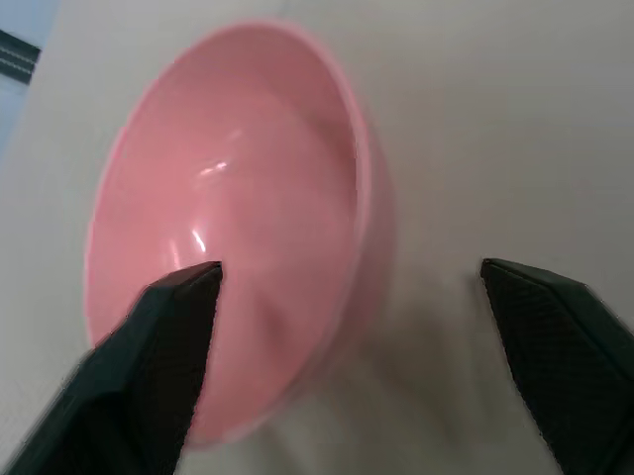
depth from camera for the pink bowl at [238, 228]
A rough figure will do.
About 17 centimetres.

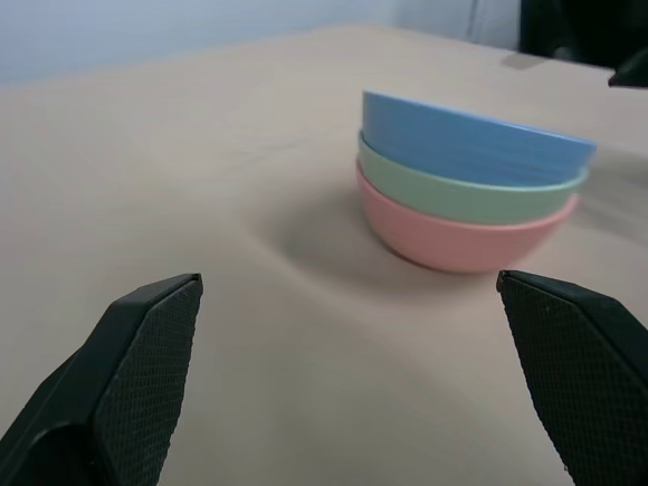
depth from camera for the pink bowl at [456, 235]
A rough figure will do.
About 24 centimetres.

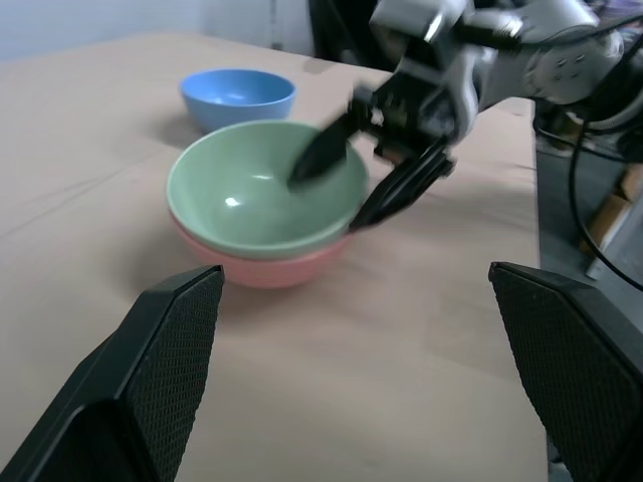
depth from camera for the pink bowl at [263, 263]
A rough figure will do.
About 23 centimetres.

